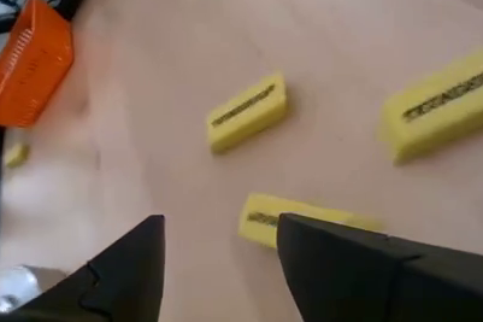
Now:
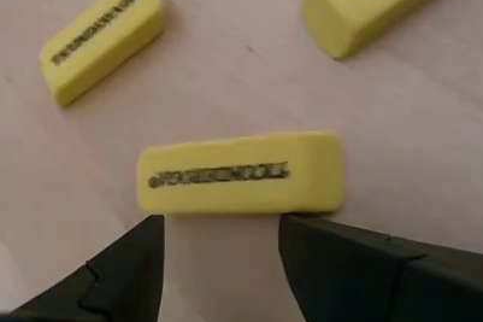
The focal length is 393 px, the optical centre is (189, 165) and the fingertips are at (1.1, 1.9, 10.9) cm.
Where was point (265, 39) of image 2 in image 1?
[352, 135]
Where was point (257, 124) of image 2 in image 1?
[328, 197]
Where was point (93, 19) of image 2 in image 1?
[242, 101]
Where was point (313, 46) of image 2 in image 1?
[381, 149]
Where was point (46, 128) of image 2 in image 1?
[201, 167]
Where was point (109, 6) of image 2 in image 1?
[254, 94]
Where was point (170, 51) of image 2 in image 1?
[288, 131]
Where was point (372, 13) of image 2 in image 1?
[416, 137]
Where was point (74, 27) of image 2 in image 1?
[230, 103]
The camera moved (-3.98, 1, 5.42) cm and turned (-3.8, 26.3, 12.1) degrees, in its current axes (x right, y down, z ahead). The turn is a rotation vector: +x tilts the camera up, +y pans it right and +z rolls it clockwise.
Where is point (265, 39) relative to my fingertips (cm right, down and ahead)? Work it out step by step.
Match in image 1: (352, 135)
Lens distortion: small
Corrected for the turn = (352, 135) rotated by (3.8, -26.3, -12.1) degrees = (153, 98)
Parallax in x = 153 − 265 = -112 px
Pixels from centre = 153 − 189 = -36 px
Depth = (focal length × move right − pixels from centre × move ahead) / parallax = (393 × (-3.98) − (-36) × 5.42) / (-112) = (-1564.14 − (-195.12)) / (-112) = -1369.02 / (-112) = 12.2 cm
Right of the camera = (x − centre x) × depth / focal length = (265 − 189) × 12.2 / 393 = 2.4 cm
Down from the camera = (y − centre y) × depth / focal length = (39 − 165) × 12.2 / 393 = -3.9 cm
From the fingertips = (right, down, depth) − fingertips = (2.4, -3.9, 12.2) − (1.1, 1.9, 10.9) = (1.3, -5.8, 1.3) cm
Would the fingertips close on that exact spot? no
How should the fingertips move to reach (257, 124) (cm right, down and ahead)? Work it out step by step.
Match in image 1: (328, 197)
Lens distortion: small
Corrected for the turn = (328, 197) rotated by (3.8, -26.3, -12.1) degrees = (144, 160)
Parallax in x = 144 − 257 = -113 px
Pixels from centre = 144 − 189 = -45 px
Depth = (focal length × move right − pixels from centre × move ahead) / parallax = (393 × (-3.98) − (-45) × 5.42) / (-113) = (-1564.14 − (-243.9)) / (-113) = -1320.24 / (-113) = 11.7 cm
Right of the camera = (x − centre x) × depth / focal length = (257 − 189) × 11.7 / 393 = 2.0 cm
Down from the camera = (y − centre y) × depth / focal length = (124 − 165) × 11.7 / 393 = -1.2 cm
From the fingertips = (right, down, depth) − fingertips = (2.0, -1.2, 11.7) − (1.1, 1.9, 10.9) = (0.9, -3.1, 0.8) cm
Would the fingertips close on that exact spot? no
